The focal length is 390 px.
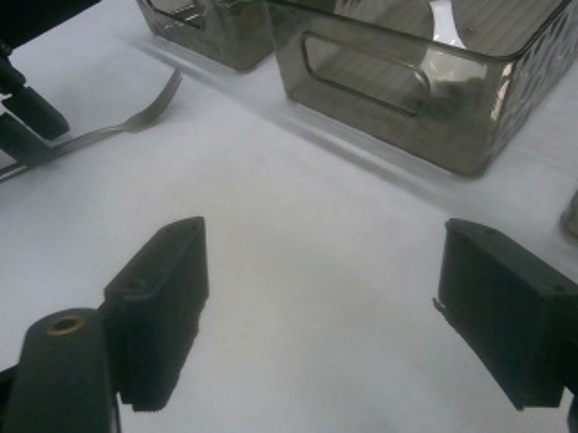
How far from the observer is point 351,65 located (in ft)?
0.969

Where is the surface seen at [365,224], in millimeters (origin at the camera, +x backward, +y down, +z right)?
(-215, 4, 42)

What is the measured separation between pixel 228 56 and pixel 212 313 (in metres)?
0.212

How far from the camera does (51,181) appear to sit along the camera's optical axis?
0.288 metres

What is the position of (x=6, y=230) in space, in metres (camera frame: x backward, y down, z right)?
(-0.267, 0.009, -0.194)

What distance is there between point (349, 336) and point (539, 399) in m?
0.113

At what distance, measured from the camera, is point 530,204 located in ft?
0.667

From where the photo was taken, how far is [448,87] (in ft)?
0.594

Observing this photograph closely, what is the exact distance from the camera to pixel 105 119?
0.320m

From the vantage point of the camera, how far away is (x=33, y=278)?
9.36 inches

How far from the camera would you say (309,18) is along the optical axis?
21.3cm

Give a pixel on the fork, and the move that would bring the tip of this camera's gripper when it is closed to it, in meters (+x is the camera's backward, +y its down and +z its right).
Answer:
[112, 130], offset (-0.196, -0.074, -0.148)

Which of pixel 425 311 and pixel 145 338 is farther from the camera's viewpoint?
pixel 425 311

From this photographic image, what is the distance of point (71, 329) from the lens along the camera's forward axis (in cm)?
6.3

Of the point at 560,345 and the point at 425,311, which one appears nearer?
the point at 560,345

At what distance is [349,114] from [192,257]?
18.9 cm

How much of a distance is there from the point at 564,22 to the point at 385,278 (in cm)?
14.8

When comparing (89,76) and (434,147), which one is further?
(89,76)
